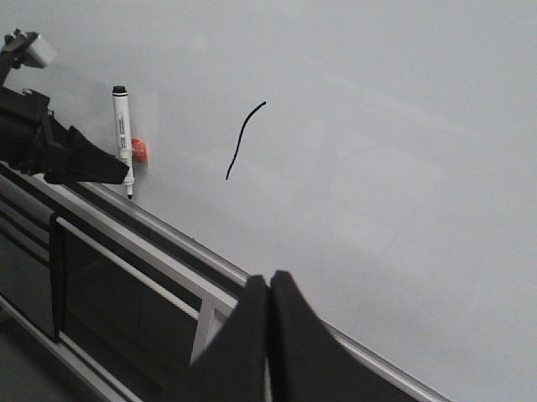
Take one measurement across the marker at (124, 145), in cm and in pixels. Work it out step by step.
Real span: about 14.0 cm
Opposite edges: (119, 85), (129, 199)
Apparent span = sqrt((129 - 119)^2 + (199 - 85)^2) = 114 px
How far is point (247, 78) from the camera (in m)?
0.379
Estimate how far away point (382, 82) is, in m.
0.317
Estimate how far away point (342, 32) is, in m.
0.321
